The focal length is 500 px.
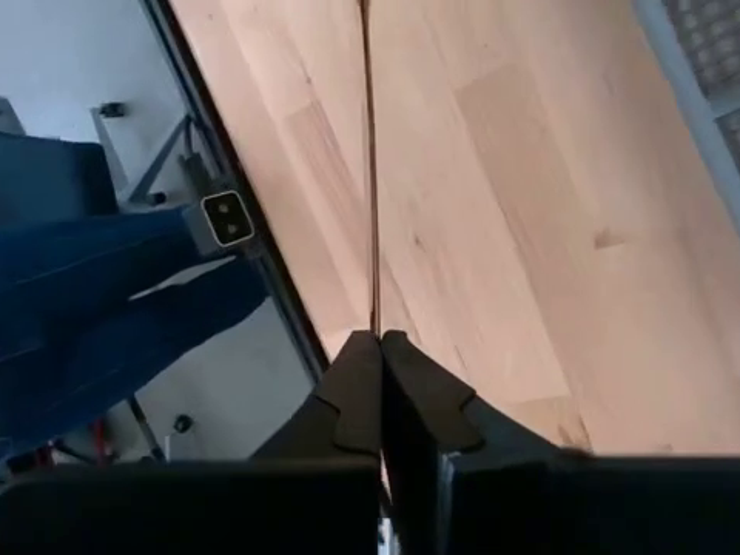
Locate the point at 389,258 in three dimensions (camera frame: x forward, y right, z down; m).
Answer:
(0.400, 0.014, -0.015)

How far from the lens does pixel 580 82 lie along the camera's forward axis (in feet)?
1.02

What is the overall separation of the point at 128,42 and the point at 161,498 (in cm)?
177.9

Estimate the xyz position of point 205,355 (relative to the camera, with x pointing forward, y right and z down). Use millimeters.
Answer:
(1638, -549, 260)

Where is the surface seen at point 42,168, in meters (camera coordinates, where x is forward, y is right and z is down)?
(1.104, -0.764, -0.254)

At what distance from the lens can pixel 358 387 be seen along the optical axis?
0.255ft

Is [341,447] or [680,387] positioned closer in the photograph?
[341,447]

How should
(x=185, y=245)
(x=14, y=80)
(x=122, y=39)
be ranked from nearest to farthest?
(x=185, y=245)
(x=122, y=39)
(x=14, y=80)

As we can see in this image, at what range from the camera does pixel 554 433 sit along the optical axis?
387 millimetres

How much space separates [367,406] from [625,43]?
30.7 centimetres

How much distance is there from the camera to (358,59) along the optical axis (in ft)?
1.19

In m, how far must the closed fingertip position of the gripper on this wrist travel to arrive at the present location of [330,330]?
0.34

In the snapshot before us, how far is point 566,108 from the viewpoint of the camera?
12.57 inches

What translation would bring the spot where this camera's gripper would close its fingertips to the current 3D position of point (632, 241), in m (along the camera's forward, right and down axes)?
(0.217, 0.161, -0.041)

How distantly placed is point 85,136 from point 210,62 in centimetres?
155.6

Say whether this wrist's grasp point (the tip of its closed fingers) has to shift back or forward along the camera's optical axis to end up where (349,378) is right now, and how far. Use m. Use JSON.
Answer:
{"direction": "back", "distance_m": 0.028}

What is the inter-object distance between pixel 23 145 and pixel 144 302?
53.2 centimetres

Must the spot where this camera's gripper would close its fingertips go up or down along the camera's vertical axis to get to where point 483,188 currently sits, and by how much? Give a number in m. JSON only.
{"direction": "up", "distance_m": 0.079}

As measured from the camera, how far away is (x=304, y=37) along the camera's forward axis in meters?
0.37

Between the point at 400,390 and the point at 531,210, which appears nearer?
the point at 400,390

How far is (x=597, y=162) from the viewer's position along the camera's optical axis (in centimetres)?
32.1

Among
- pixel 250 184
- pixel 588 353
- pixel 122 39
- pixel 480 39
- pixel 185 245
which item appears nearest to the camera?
pixel 480 39

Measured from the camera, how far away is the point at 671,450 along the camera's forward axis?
1.167 ft

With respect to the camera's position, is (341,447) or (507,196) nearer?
(341,447)

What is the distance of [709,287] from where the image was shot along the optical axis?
0.32 meters

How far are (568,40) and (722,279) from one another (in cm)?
16.7

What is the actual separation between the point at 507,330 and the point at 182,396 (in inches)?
63.79
